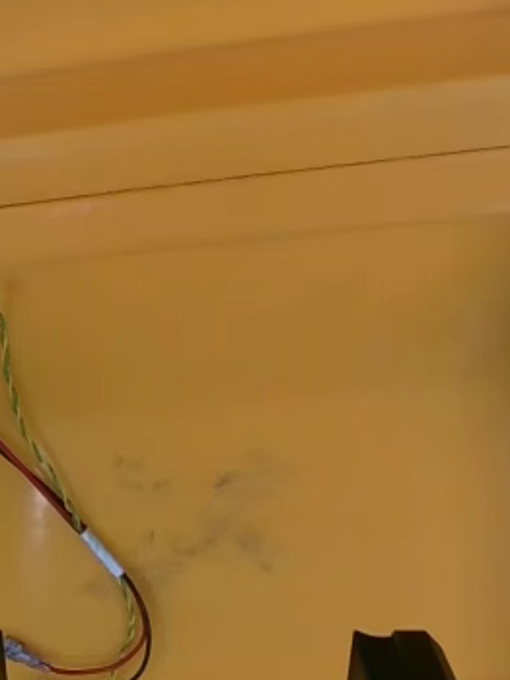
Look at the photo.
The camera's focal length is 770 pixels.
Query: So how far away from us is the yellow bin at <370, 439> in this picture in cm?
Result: 27.6
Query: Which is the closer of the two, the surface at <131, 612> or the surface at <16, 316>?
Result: surface at <16, 316>
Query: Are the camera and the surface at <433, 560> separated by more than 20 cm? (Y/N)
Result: Y.
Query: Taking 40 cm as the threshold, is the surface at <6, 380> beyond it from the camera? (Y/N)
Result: N.
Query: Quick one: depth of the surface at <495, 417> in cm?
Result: 27.4
